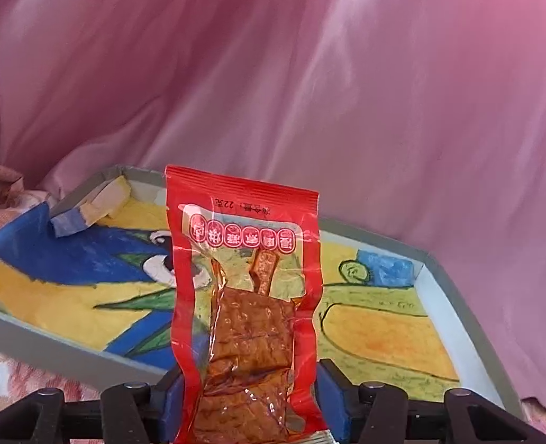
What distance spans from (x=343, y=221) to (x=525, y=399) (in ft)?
0.818

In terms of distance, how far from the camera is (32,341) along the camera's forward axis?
6.39 inches

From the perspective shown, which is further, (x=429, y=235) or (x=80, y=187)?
(x=429, y=235)

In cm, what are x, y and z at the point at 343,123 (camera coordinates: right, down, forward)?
(6.5, -9.2, 35.5)

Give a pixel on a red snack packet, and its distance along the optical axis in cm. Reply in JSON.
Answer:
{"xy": [245, 311], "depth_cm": 14.7}

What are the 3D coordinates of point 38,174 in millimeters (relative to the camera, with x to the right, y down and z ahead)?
(-235, -55, 348)

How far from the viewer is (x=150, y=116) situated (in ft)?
1.366

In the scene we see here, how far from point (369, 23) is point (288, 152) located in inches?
5.77

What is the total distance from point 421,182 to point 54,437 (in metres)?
0.387

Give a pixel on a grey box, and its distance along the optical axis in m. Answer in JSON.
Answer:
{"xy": [49, 343], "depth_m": 0.161}

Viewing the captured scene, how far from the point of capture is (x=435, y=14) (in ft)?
1.010

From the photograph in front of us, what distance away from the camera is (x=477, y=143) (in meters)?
0.374

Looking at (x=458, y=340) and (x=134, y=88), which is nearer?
(x=458, y=340)

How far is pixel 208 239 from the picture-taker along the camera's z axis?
0.161 metres

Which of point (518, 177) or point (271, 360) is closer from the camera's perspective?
point (271, 360)

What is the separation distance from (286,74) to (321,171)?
0.353 feet

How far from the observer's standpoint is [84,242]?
0.947 ft

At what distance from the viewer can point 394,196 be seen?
0.390 m

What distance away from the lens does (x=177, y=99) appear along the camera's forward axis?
16.15 inches
